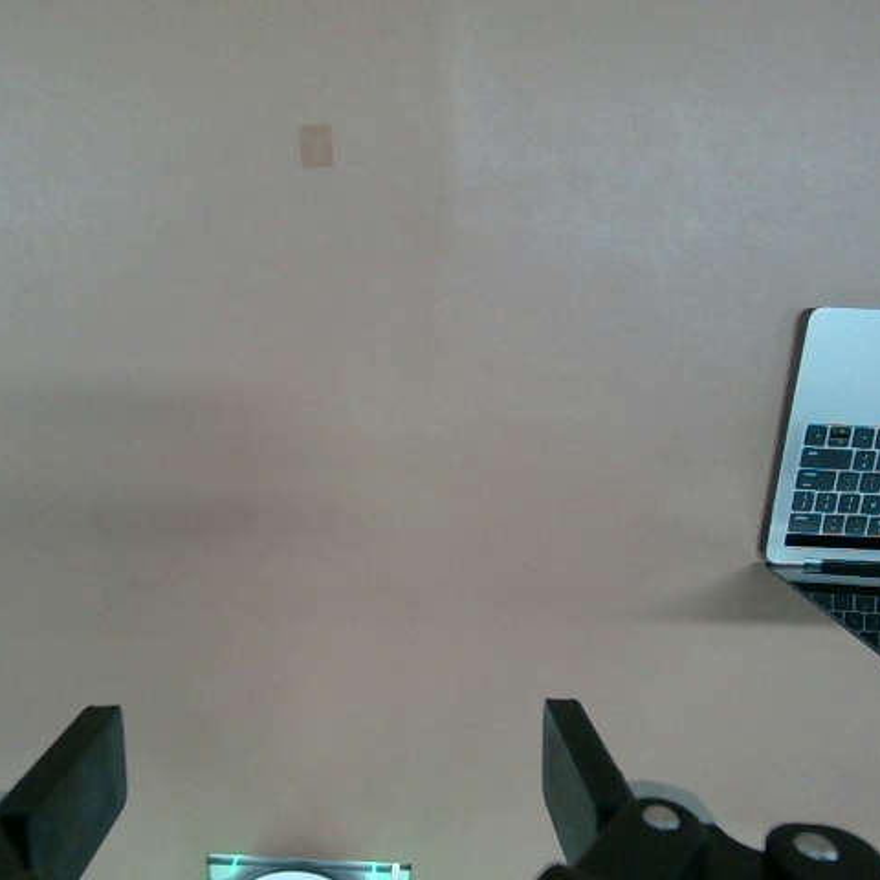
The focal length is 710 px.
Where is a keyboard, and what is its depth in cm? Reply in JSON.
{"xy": [879, 486], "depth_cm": 57.1}
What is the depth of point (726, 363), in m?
0.557
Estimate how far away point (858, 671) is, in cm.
61.7
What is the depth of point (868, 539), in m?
0.582
